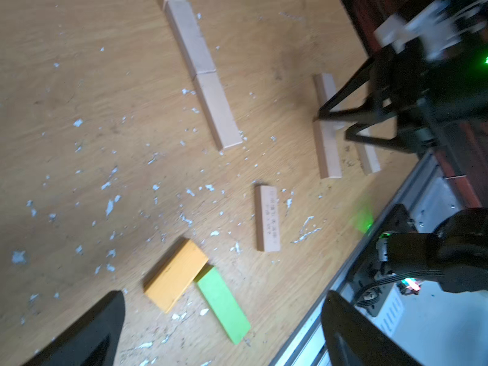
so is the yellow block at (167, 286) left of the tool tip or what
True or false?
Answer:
True.
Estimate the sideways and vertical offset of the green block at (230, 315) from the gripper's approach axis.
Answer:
The gripper should go 1.3 centimeters right and 12.2 centimeters down.
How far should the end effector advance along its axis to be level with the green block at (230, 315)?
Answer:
7.1 centimeters ahead.
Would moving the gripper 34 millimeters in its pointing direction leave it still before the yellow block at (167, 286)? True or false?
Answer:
True.
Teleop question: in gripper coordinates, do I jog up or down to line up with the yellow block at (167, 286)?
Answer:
It's down in the gripper's frame.
